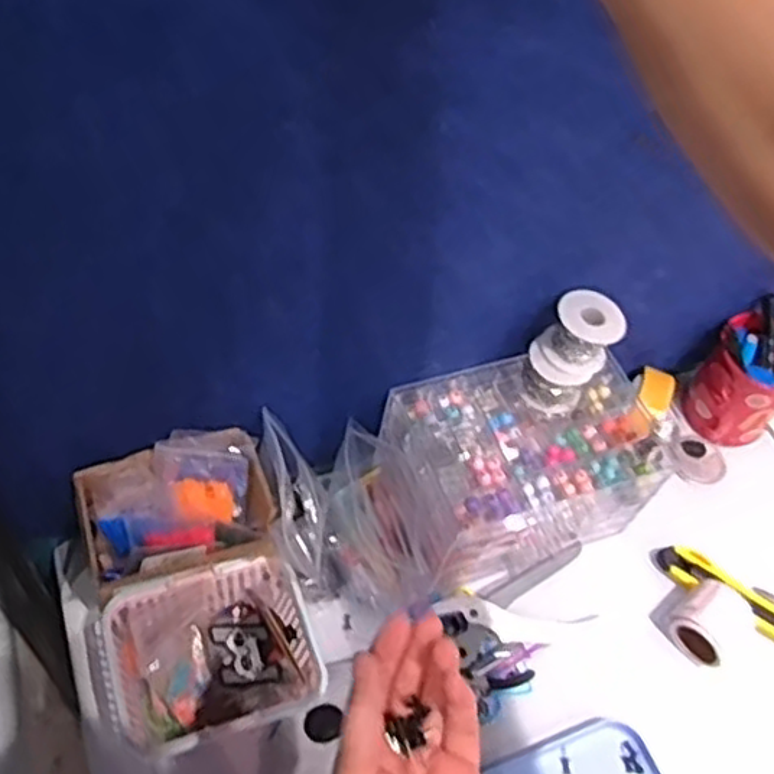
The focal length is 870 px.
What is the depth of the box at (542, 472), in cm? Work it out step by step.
Edge pixels: (413, 459), (620, 366)
Real span ~ 21.2 cm
Span in pixels = sqrt((620 - 413)**2 + (459 - 366)**2) = 227 px
Distance = focal length * real span / span in pixels = 870 * 21.2 / 227 = 81.3 cm
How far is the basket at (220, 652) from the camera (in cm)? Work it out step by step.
Edge pixels: (94, 677), (307, 616)
Real span ~ 18.1 cm
Span in pixels = sqrt((307 - 94)**2 + (677 - 616)**2) = 222 px
Distance = focal length * real span / span in pixels = 870 * 18.1 / 222 = 70.9 cm
